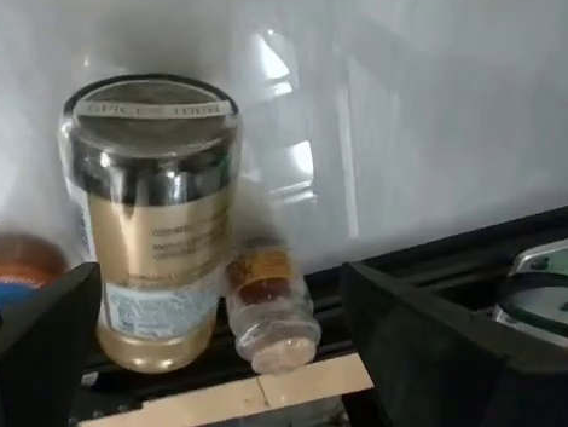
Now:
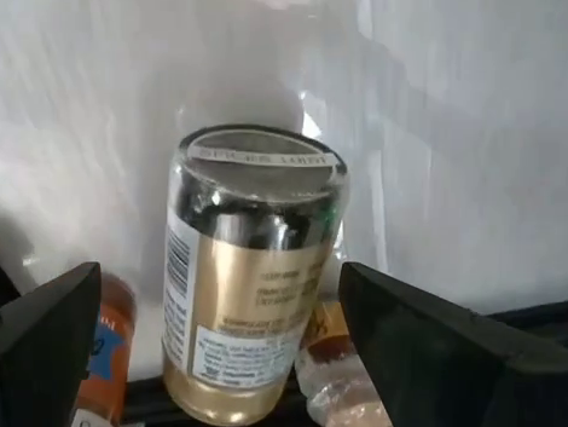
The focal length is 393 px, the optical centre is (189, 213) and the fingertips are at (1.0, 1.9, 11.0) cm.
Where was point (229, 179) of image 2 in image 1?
[116, 138]
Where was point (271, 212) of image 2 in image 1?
[163, 167]
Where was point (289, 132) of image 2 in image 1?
[189, 79]
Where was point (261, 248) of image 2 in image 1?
[157, 204]
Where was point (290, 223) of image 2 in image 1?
[185, 175]
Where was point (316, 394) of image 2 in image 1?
[243, 334]
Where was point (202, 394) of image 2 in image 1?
[126, 347]
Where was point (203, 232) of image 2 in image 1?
[95, 195]
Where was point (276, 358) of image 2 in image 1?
[186, 308]
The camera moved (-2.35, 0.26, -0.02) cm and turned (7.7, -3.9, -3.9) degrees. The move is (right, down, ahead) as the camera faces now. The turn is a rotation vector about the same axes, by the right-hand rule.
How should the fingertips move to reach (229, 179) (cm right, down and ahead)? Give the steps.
In image 1: (116, 138)
Lens distortion: small
Without the rotation = (116, 138) rotated by (-7.7, 3.9, 3.9) degrees = (148, 188)
Disparity in x = 148 - 229 = -81 px
Pixels from centre = 148 - 189 = -41 px
Depth = (focal length * move right - pixels from centre * move ahead) / disparity = (393 * (-2.35) - (-41) * (-0.02)) / (-81) = (-923.55 - 0.82) / (-81) = -924.37 / (-81) = 11.4 cm
Right of the camera = (x - centre x) * depth / focal length = (229 - 189) * 11.4 / 393 = 1.2 cm
Down from the camera = (y - centre y) * depth / focal length = (179 - 213) * 11.4 / 393 = -1.0 cm
Offset = (right, down, depth) - fingertips = (1.2, -1.0, 11.4) - (1.0, 1.9, 11.0) = (0.2, -2.9, 0.4) cm
Would the fingertips close on that exact spot? no
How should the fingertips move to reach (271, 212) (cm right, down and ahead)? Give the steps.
In image 1: (163, 167)
Lens distortion: small
Without the rotation = (163, 167) rotated by (-7.7, 3.9, 3.9) degrees = (191, 219)
Disparity in x = 191 - 271 = -80 px
Pixels from centre = 191 - 189 = 2 px
Depth = (focal length * move right - pixels from centre * move ahead) / disparity = (393 * (-2.35) - 2 * (-0.02)) / (-80) = (-923.55 - (-0.04)) / (-80) = -923.51 / (-80) = 11.5 cm
Right of the camera = (x - centre x) * depth / focal length = (271 - 189) * 11.5 / 393 = 2.4 cm
Down from the camera = (y - centre y) * depth / focal length = (212 - 213) * 11.5 / 393 = 0.0 cm
Offset = (right, down, depth) - fingertips = (2.4, 0.0, 11.5) - (1.0, 1.9, 11.0) = (1.4, -1.9, 0.5) cm
Would the fingertips close on that exact spot? maybe
